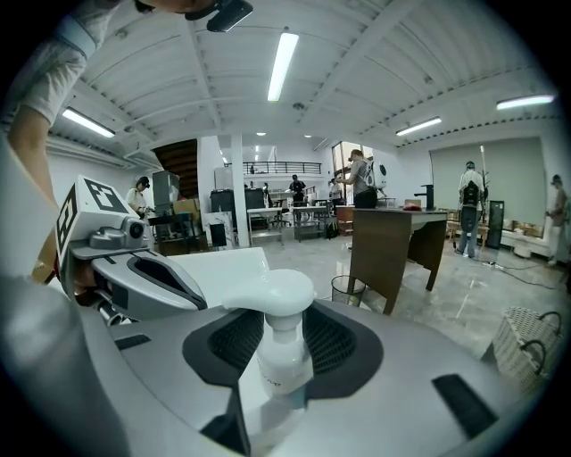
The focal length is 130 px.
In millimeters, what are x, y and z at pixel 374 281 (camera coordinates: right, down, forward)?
(645, 348, 808)

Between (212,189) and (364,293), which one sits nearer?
(364,293)

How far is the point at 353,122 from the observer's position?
259.8cm

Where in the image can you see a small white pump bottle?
(281, 353)

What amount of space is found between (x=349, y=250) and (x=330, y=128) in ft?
10.23

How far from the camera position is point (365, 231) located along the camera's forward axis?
872 millimetres

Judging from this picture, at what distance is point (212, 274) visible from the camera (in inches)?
21.44

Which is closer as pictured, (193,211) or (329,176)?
(193,211)

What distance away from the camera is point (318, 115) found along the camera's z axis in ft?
8.07

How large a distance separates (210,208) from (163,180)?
1357 mm

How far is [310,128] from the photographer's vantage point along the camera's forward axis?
9.385ft

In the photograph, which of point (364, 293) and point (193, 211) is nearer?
point (364, 293)

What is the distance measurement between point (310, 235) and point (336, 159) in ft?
14.18

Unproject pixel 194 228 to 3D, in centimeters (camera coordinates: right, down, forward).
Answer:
(-202.8, -9.3, 280.8)

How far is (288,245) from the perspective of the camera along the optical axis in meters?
2.80

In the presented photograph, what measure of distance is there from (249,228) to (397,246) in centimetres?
284.7

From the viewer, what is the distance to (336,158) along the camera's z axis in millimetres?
5465

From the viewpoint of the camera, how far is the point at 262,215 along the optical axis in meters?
2.82
